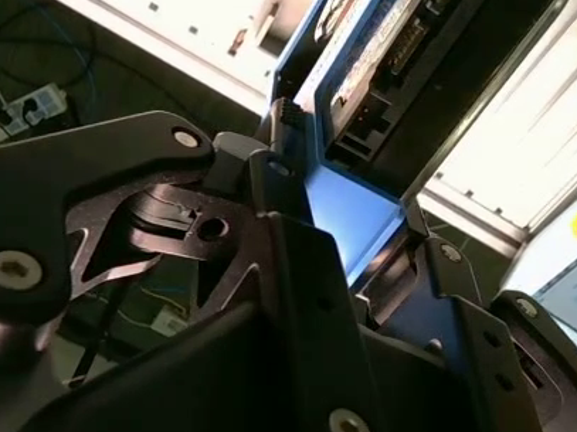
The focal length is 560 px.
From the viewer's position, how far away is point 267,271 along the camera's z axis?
3.54 inches

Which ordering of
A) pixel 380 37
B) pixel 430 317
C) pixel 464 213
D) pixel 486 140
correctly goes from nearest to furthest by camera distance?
pixel 430 317, pixel 380 37, pixel 486 140, pixel 464 213

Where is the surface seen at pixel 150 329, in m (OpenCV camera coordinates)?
(-0.443, 0.365, 1.826)

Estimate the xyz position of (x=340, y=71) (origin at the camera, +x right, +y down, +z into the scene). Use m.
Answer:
(0.014, -0.039, 0.148)

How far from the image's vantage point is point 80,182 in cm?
8.6

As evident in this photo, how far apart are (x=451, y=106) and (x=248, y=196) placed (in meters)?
0.050

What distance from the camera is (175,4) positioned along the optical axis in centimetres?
49.7

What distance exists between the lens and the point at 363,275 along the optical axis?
139 mm

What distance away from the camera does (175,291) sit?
1.731m

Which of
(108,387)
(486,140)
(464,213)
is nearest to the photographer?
(108,387)

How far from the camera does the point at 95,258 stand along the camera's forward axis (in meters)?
0.101

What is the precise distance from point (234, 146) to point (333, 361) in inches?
2.46

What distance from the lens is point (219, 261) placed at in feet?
0.375

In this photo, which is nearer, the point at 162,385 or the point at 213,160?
the point at 162,385

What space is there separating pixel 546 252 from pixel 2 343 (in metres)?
0.587

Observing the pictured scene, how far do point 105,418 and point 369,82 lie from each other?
0.092 m

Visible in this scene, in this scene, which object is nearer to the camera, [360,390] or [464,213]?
[360,390]

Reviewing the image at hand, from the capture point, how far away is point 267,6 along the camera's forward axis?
0.484 meters

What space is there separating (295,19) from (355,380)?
1.493ft

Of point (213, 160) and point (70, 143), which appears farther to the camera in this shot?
point (213, 160)

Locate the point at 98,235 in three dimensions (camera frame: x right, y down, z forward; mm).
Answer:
(-32, 3, 96)

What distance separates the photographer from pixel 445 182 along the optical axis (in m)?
0.574
